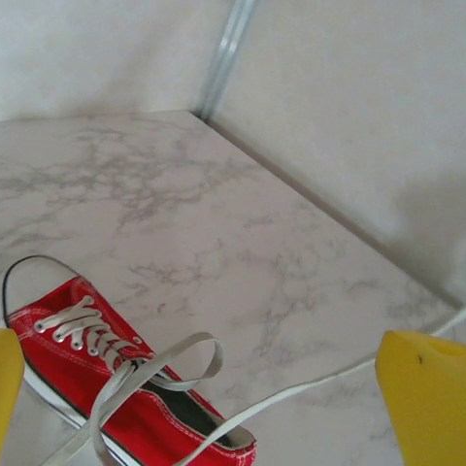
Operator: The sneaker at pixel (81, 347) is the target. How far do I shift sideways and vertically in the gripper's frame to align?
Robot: left: 9.1cm, down: 14.8cm
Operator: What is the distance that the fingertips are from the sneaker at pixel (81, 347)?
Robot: 22.3cm
